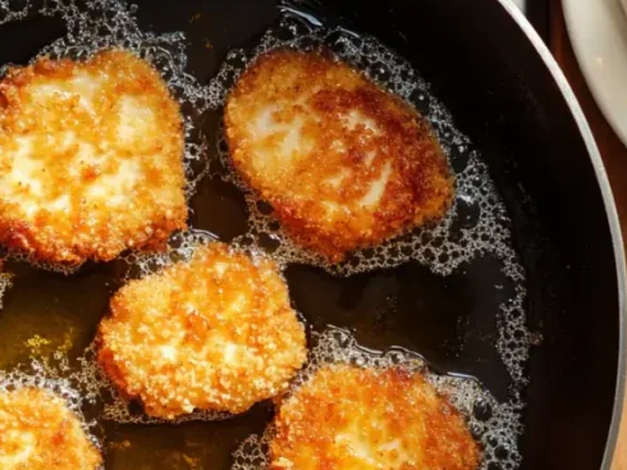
Query: Looking at this picture, how long is the breaded chicken cutlet located at (334, 151)?
Result: 7.3 cm or so.
Query: What's the distance from my viewpoint to the breaded chicken cutlet located at (334, 151)?
Result: 46.5 cm, roughly.
Query: is the breaded chicken cutlet located at (334, 151) thinner than 12 cm across
Reply YES or NO.
Result: YES
